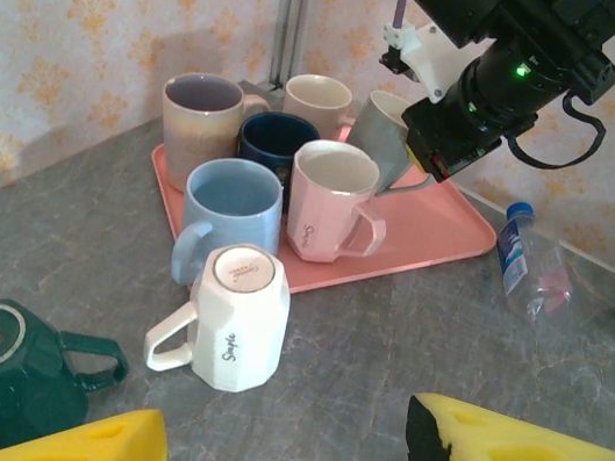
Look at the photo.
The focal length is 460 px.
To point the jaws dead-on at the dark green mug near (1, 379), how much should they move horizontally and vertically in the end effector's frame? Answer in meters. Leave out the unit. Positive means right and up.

-0.162, -0.108

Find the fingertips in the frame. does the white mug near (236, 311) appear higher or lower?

higher

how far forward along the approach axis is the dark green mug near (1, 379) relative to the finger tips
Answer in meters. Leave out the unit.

0.130

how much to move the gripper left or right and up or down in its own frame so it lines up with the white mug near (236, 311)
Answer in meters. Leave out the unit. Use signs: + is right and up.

-0.034, -0.106

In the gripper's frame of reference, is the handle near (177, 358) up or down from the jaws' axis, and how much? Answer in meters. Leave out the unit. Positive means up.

-0.176

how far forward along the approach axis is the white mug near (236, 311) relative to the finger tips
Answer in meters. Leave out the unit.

0.199

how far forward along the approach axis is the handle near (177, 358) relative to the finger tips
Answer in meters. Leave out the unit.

0.234

